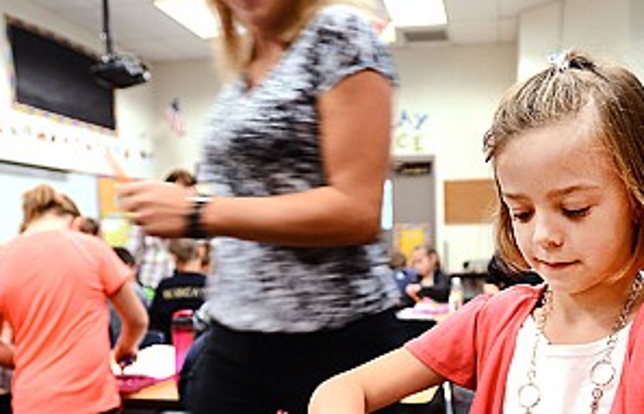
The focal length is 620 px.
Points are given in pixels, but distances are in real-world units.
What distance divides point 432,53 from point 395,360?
7.68 metres

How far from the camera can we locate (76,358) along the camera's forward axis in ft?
6.71

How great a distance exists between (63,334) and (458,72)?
268 inches

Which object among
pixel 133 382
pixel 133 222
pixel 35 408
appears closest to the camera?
pixel 133 222

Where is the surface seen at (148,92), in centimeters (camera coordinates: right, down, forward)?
(-229, -151, 858)

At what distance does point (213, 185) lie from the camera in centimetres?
112

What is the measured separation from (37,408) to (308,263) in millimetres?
1469

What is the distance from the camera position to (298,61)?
102cm

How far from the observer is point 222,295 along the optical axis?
107cm

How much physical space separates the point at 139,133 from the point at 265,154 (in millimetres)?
7673

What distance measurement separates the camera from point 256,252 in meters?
1.05

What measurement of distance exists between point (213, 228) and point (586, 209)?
549 mm

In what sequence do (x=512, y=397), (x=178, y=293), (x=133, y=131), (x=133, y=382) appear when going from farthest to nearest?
(x=133, y=131) → (x=178, y=293) → (x=133, y=382) → (x=512, y=397)

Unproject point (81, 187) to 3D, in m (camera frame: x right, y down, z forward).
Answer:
(-2.60, -0.19, 6.94)

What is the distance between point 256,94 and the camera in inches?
41.2

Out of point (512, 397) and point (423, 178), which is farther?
point (423, 178)

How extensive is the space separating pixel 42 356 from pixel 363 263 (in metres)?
1.47

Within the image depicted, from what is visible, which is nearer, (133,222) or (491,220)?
(491,220)

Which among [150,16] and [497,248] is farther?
[150,16]

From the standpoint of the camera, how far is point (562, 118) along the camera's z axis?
0.62 metres

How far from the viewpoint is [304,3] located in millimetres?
1090

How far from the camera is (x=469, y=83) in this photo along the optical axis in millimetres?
7946

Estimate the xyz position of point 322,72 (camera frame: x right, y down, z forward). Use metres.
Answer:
(0.00, -0.21, 1.00)
